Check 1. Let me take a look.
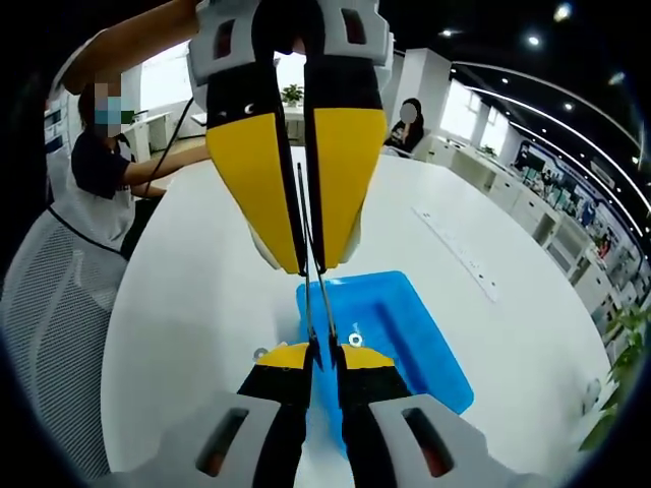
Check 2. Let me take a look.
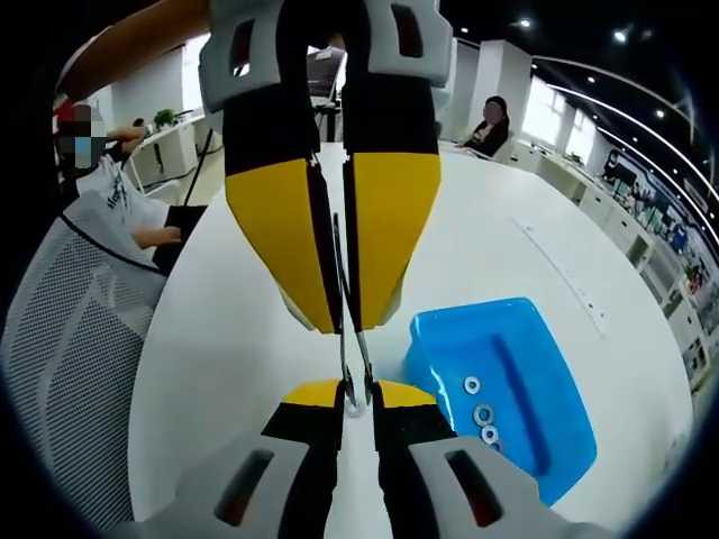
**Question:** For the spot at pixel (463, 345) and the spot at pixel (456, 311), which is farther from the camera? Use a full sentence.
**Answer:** Of the pair the spot at pixel (463, 345) and the spot at pixel (456, 311), the one farther out is the spot at pixel (463, 345).

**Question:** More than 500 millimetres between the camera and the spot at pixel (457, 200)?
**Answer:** Nope.

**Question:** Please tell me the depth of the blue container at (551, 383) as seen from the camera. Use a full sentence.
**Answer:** In this image, the depth of the blue container at (551, 383) is roughly 134 millimetres.

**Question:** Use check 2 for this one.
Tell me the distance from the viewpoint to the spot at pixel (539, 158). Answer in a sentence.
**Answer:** The distance from the camera to the spot at pixel (539, 158) comes out to 2005 millimetres.

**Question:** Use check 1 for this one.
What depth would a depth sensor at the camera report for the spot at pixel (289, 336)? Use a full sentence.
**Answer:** The spot at pixel (289, 336) appears at a camera distance of 209 millimetres.

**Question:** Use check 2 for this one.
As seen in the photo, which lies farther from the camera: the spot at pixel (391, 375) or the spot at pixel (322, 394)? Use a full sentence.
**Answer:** Comparing the spot at pixel (322, 394) and the spot at pixel (391, 375), the more distant object is the spot at pixel (391, 375).

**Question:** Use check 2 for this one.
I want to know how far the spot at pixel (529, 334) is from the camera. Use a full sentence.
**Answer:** The picture puts the spot at pixel (529, 334) at a depth of 167 millimetres.

